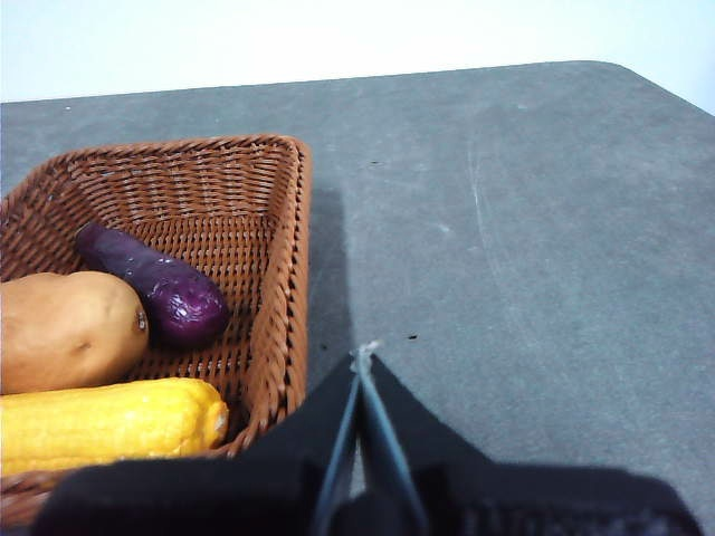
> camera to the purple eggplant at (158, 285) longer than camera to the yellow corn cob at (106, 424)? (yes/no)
yes
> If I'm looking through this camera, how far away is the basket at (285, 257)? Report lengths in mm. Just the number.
259
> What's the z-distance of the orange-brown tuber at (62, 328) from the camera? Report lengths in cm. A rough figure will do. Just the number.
22
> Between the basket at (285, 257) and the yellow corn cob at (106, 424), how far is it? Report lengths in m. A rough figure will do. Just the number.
0.11
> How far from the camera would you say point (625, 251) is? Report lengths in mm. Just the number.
356
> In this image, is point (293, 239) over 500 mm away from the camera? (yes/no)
no
